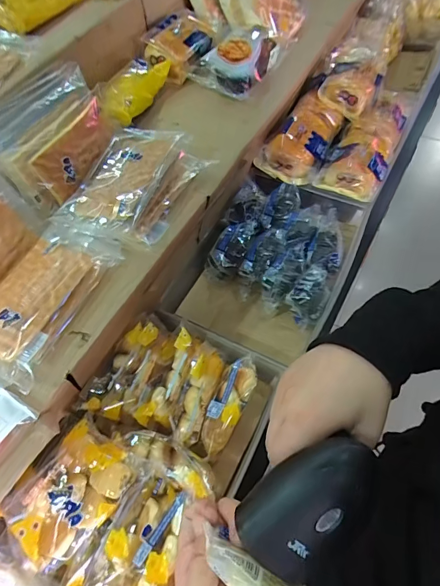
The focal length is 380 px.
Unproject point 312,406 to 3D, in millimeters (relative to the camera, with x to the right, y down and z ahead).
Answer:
(60, 74, 249)

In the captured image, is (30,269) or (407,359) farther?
(30,269)

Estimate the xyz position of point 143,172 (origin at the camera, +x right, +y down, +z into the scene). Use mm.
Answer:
(-88, -138, 438)

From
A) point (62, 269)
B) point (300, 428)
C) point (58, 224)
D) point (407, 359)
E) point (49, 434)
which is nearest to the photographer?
point (300, 428)

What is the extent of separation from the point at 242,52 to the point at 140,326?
407mm

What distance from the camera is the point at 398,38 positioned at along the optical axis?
2.724 ft

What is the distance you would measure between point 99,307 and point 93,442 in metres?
0.139

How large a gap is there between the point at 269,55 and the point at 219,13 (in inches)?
5.16

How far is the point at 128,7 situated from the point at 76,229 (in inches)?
14.65

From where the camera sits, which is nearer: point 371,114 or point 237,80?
point 237,80

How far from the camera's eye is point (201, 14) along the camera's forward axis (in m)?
0.651

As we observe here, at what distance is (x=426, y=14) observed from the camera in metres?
0.834

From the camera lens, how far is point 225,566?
0.235 m

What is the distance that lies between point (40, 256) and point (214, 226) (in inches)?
11.81

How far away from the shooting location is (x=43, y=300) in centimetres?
36.3

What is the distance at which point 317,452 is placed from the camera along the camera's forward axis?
0.236m

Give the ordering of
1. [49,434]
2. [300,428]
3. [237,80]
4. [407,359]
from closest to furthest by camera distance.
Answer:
[300,428] < [407,359] < [49,434] < [237,80]

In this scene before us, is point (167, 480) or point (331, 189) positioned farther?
point (331, 189)

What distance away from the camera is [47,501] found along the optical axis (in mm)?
362

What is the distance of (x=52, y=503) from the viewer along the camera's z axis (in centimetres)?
36.1

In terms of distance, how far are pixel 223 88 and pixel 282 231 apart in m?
0.221

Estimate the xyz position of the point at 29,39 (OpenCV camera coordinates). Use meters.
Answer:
(-0.236, -0.313, 0.475)

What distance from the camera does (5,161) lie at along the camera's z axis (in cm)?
40.6
